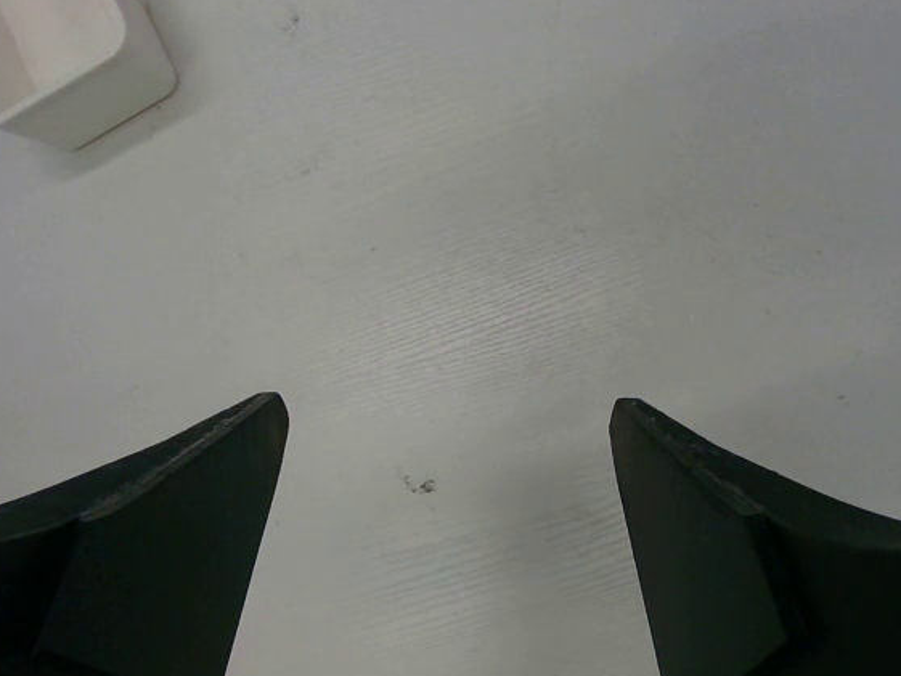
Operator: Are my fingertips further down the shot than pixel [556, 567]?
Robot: no
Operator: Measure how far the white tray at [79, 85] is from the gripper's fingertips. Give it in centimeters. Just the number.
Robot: 29.0
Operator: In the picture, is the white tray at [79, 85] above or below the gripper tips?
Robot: above
